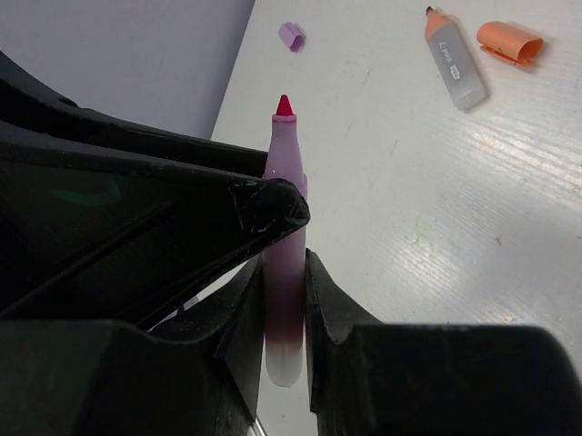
* **camera depth of point x=522, y=16 (millimeters):** 257
* **farthest of point x=111, y=272 and point x=376, y=55:** point x=376, y=55
* **range point x=380, y=241 to point x=165, y=98 (millimeters):** 452
* **camera-nearest of point x=220, y=96 and point x=456, y=247:** point x=456, y=247
* **camera range to point x=380, y=241 (millimeters):** 338
* **distance between point x=456, y=247 and point x=376, y=55 (millimeters):** 208
* **real distance point x=220, y=96 to point x=111, y=272 (millimeters):** 599
